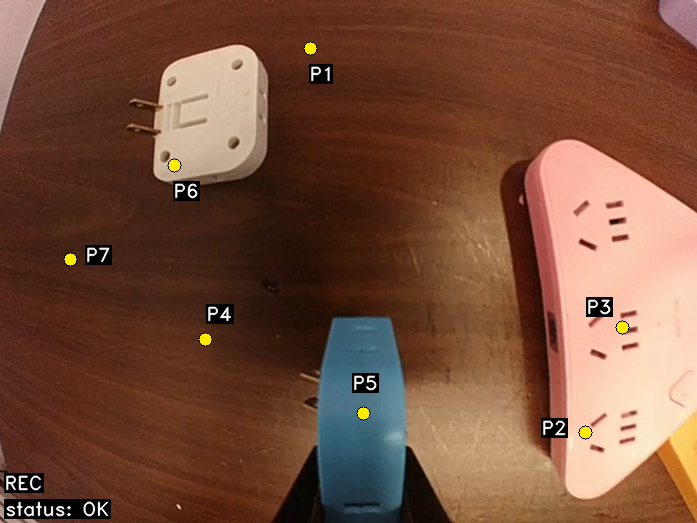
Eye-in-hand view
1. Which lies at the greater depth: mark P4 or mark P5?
mark P4
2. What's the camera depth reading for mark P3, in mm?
113
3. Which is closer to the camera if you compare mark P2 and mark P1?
mark P2
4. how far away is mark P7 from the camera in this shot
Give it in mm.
173
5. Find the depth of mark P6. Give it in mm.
148
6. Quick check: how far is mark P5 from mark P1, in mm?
167
